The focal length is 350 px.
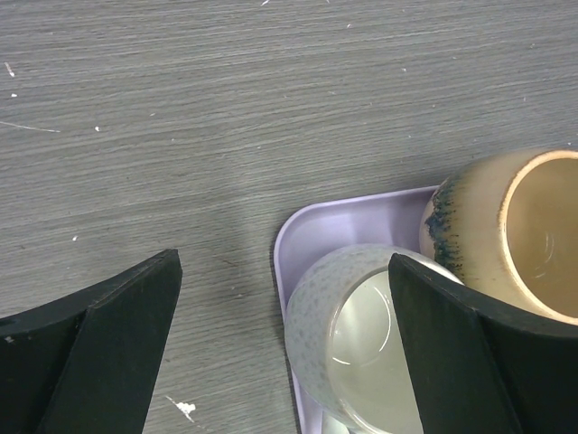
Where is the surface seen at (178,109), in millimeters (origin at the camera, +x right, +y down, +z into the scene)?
(-76, -74, 240)

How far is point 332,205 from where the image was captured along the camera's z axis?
0.237m

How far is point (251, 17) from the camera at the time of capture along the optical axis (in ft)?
0.839

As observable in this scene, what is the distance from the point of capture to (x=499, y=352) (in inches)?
2.82

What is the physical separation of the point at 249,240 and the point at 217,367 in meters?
0.084

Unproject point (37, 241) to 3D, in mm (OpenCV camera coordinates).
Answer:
(-157, 14, 218)

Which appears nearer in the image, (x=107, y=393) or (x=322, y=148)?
(x=107, y=393)

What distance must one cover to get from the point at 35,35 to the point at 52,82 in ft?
0.113

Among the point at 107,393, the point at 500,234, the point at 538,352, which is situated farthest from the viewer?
the point at 500,234

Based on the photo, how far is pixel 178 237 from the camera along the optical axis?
0.230 m

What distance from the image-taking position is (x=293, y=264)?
0.236 m

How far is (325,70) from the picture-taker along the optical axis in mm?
259

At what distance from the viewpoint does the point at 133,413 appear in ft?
0.341

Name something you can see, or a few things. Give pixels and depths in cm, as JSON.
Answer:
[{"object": "cream-white cup", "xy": [334, 298], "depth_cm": 15.5}]

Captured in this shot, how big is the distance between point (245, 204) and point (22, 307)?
0.150m

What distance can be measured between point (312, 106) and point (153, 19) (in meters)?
0.127

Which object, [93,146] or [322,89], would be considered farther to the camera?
[322,89]

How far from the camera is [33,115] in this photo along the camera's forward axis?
22.6cm
